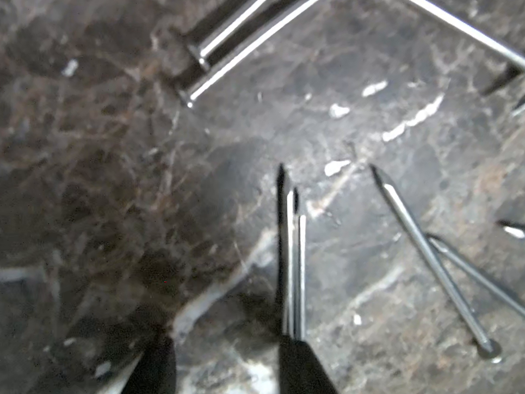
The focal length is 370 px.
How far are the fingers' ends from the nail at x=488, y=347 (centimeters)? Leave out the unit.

8

